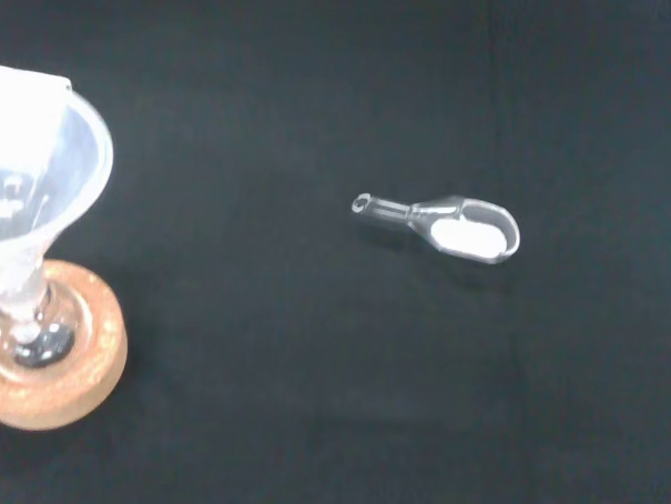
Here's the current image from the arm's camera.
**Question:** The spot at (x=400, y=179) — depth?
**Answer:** 45.0 cm.

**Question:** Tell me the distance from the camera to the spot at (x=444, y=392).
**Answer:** 38.8 cm.

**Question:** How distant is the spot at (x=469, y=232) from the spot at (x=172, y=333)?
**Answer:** 19.0 cm.

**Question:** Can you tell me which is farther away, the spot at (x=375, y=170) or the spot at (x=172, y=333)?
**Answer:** The spot at (x=375, y=170).

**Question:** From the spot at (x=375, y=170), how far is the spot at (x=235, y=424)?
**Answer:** 19.0 cm.

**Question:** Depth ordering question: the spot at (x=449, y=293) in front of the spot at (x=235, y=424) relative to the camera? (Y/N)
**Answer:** N.

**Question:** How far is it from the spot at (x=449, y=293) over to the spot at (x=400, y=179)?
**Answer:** 8.5 cm.

